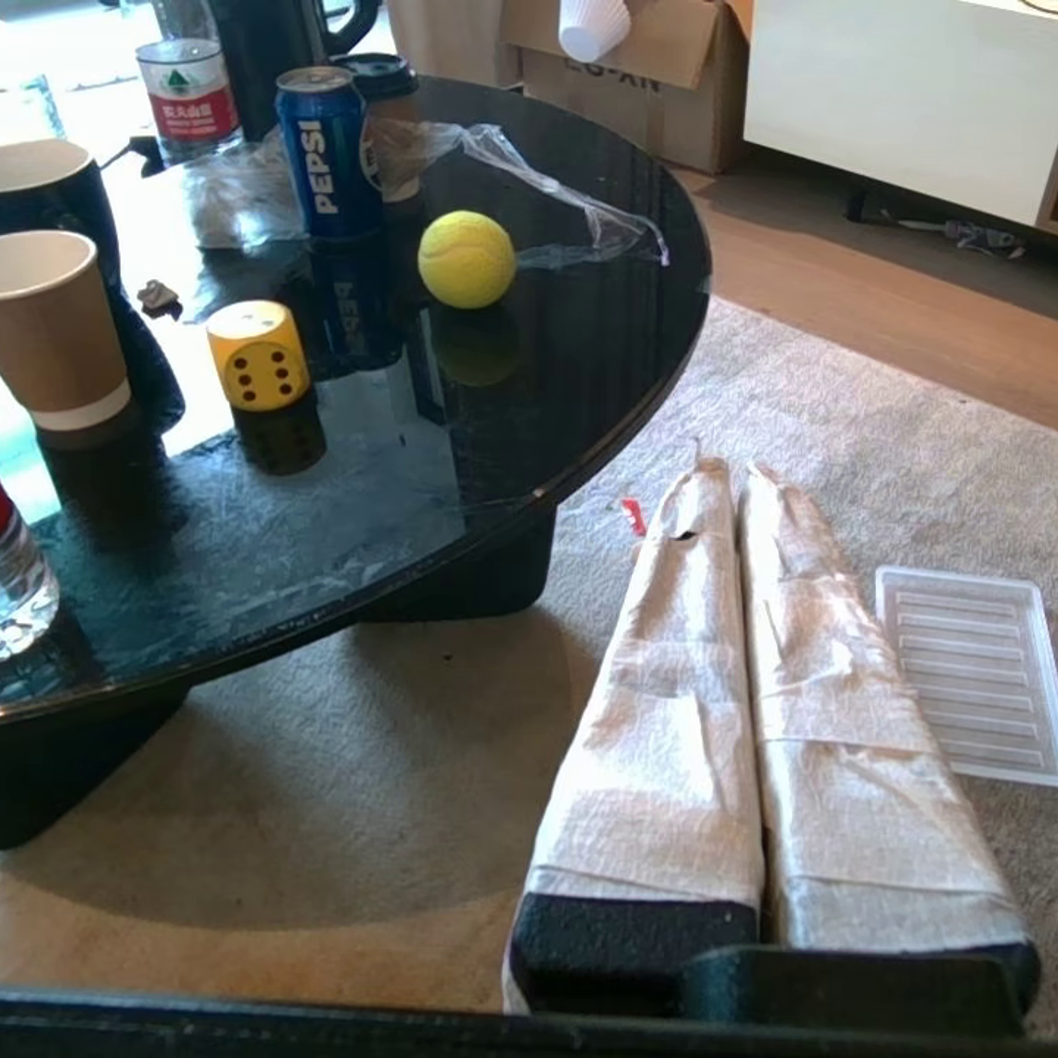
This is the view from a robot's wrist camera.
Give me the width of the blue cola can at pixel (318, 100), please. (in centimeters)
6.1 centimeters
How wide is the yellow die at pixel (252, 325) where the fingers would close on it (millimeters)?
About 49 millimeters.
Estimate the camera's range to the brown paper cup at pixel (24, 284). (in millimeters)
The camera is 520 millimeters from the brown paper cup at pixel (24, 284).
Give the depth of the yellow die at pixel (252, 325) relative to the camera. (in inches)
About 22.0 inches from the camera.
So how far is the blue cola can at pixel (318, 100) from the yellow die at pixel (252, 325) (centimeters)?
Roughly 22.8 centimeters.
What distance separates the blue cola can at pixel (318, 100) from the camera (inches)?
Approximately 26.8 inches.
